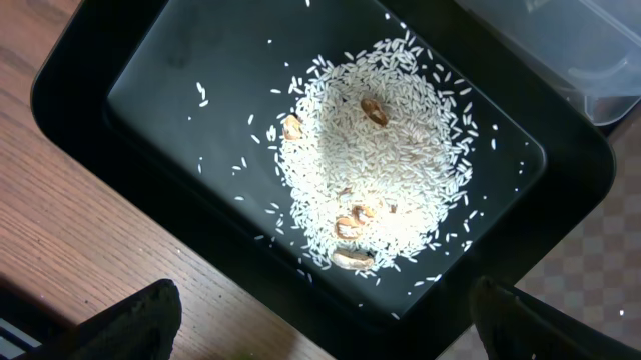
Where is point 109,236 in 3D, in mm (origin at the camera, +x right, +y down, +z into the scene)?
(-153, 40, 231)

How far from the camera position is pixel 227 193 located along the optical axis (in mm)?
218

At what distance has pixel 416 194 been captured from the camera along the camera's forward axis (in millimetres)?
209

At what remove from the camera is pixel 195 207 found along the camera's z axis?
215 mm

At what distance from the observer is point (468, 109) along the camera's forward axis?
201 millimetres

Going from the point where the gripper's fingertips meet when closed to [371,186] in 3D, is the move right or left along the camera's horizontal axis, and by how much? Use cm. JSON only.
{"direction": "right", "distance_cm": 3.2}

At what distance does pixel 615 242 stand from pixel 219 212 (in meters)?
0.262

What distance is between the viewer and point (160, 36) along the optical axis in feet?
0.666

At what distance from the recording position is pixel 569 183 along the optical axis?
187mm

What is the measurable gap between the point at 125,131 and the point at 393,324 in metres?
0.226

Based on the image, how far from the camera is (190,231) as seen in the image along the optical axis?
192 mm

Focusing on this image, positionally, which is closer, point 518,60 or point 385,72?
point 518,60

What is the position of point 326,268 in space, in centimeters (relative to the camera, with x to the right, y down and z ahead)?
(0.2, 6.0, 22.4)

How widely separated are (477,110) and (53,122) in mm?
245

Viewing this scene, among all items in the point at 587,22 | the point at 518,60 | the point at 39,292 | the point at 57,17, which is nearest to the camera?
the point at 518,60

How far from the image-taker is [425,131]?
0.202 metres

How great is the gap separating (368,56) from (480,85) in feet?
0.230

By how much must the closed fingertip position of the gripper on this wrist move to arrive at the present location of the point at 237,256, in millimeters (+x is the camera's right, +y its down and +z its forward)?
(-52, 13, 107)

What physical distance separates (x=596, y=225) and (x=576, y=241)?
1.6cm

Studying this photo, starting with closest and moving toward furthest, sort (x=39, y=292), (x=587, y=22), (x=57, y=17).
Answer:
(x=587, y=22)
(x=57, y=17)
(x=39, y=292)

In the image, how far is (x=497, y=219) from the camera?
21.2 centimetres

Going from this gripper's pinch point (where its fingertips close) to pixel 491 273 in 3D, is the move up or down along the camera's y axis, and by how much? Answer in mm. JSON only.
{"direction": "down", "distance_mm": 23}

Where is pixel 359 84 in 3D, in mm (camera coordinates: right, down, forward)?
(22, -59, 200)

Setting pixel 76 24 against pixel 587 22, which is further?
pixel 587 22

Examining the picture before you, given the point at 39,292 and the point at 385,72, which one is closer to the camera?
the point at 385,72

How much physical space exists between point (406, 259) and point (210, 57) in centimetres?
18.3

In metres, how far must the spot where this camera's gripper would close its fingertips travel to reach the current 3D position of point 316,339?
0.113
